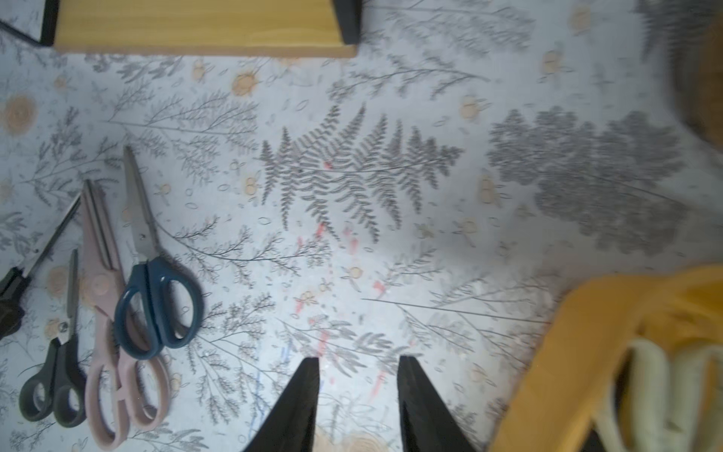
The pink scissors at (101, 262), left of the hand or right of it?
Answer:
Left.
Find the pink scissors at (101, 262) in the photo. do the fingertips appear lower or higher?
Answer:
Lower.
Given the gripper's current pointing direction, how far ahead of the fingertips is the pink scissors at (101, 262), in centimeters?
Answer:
11.5 centimetres.
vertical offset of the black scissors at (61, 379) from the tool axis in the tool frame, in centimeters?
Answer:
Down 11.5 centimetres.
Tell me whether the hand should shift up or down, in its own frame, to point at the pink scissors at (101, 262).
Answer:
Down.
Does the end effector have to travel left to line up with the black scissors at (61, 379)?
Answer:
Yes.
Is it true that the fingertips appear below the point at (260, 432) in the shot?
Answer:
No.
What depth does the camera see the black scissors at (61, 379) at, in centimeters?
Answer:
21.3 centimetres.
